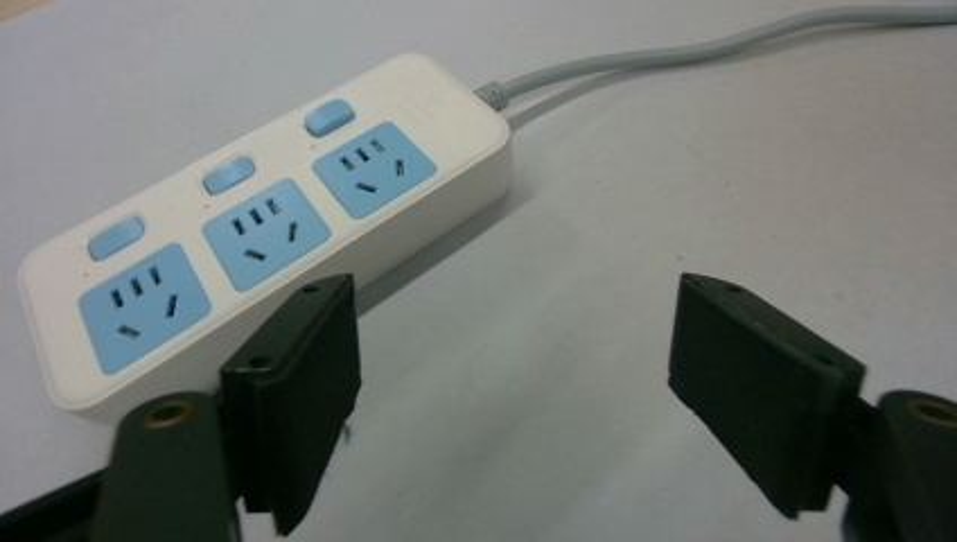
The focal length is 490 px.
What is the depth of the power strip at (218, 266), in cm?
15.5
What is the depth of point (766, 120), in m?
0.213
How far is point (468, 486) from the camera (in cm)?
14.5
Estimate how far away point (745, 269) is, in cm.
17.6
